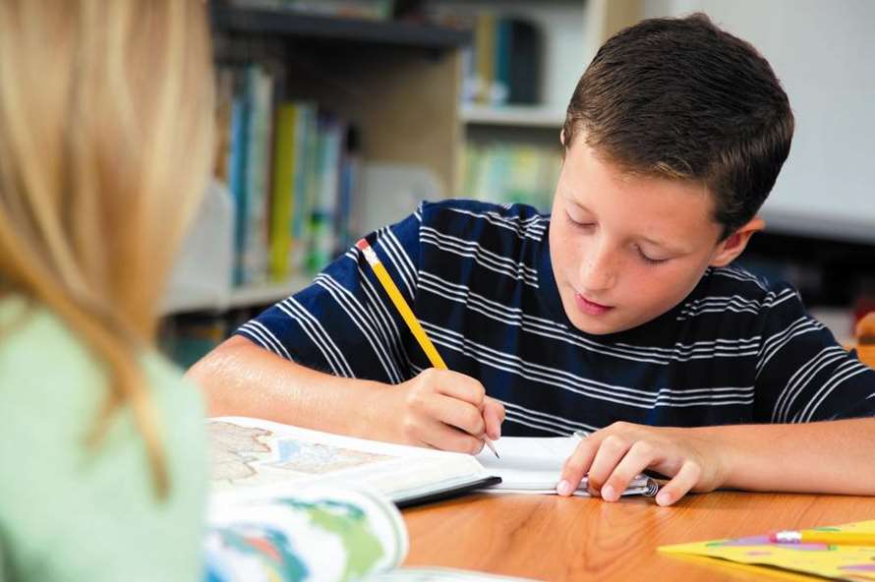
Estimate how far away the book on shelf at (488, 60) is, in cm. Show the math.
Edge pixels: (436, 21), (537, 21)
Real size ~ 17.6 cm
Apparent size = 537 - 436 = 101 px
Focal length ~ 2210 px
Depth = focal length * real size / apparent size = 2210 * 17.6 / 101 = 385.1 cm
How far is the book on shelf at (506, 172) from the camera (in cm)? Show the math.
Edge pixels: (463, 168), (559, 168)
Real size ~ 15.8 cm
Apparent size = 559 - 463 = 96 px
Depth = focal length * real size / apparent size = 2210 * 15.8 / 96 = 363.7 cm
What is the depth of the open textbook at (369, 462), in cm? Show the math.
Edge pixels: (210, 454), (492, 473)
Real size ~ 18.9 cm
Apparent size = sqrt((492 - 210)**2 + (473 - 454)**2) = 283 px
Depth = focal length * real size / apparent size = 2210 * 18.9 / 283 = 147.6 cm
